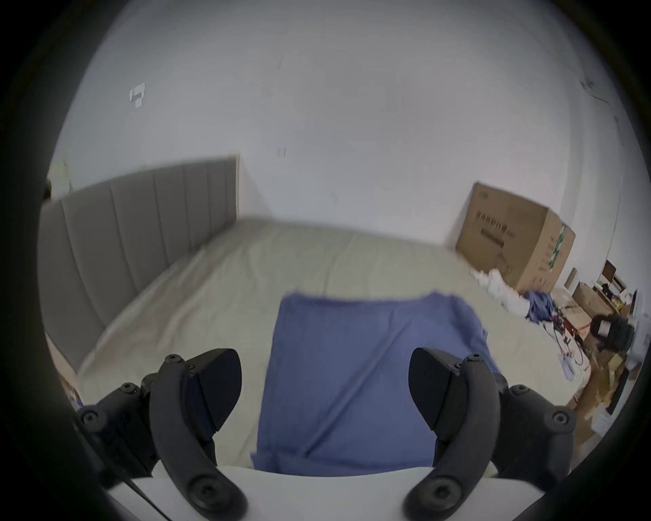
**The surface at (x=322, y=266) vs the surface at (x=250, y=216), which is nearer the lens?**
The surface at (x=322, y=266).

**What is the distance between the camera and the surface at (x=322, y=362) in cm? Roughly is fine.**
~36 cm.

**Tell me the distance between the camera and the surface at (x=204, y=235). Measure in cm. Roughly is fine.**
~76 cm.

